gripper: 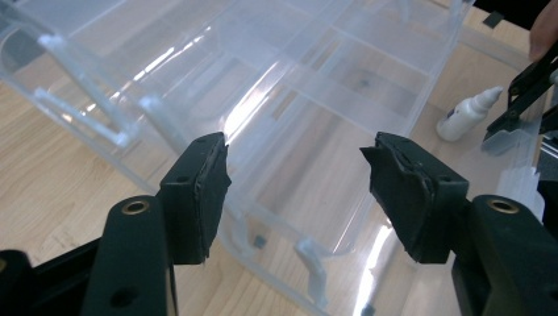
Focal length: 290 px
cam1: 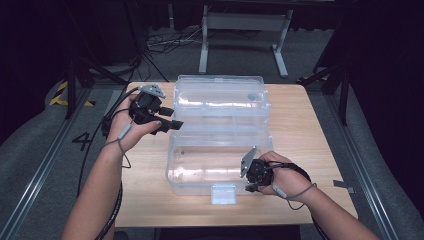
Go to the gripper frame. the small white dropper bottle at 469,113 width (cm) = 3
